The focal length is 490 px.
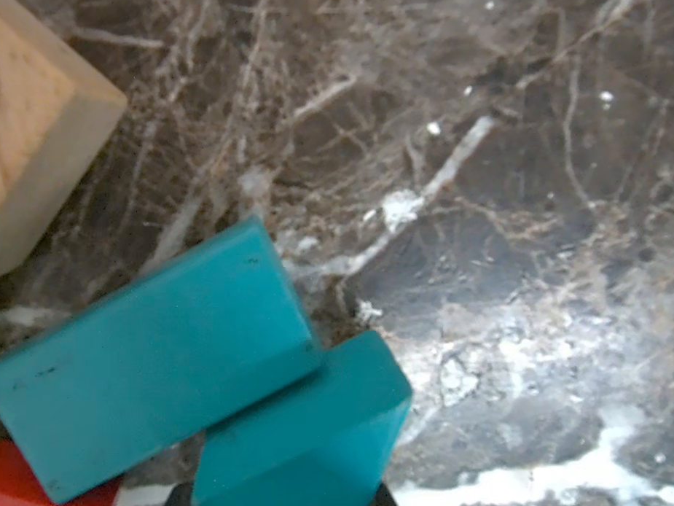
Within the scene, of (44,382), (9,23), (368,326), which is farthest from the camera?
(368,326)

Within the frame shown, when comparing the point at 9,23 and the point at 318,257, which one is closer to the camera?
the point at 9,23

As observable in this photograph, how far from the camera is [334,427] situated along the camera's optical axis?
8.3 cm

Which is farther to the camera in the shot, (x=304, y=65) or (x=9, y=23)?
(x=304, y=65)

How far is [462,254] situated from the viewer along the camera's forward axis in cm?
10.9

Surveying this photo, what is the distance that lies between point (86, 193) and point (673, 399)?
0.137 m

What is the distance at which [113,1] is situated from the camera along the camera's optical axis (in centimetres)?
8.9

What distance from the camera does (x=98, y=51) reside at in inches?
3.55

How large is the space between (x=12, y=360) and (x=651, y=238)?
13.3cm

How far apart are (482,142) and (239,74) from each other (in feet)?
0.170

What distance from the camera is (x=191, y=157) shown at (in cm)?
9.7

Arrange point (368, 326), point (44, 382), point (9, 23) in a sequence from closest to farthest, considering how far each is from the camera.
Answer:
point (9, 23) → point (44, 382) → point (368, 326)

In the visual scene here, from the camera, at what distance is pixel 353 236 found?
0.105 metres

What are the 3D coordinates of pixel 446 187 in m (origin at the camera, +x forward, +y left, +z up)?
(0.106, -0.022, 0.013)

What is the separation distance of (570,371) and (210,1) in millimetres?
107

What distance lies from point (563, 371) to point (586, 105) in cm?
5.4

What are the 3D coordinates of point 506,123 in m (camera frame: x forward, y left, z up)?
(0.105, -0.034, 0.025)

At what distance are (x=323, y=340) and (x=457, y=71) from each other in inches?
2.34

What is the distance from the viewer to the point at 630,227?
0.113m

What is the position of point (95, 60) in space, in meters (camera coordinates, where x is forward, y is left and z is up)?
(0.090, 0.048, 0.036)

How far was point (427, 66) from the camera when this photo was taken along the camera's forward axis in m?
0.100

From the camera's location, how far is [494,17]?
10.0cm

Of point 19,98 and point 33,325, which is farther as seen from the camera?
point 33,325
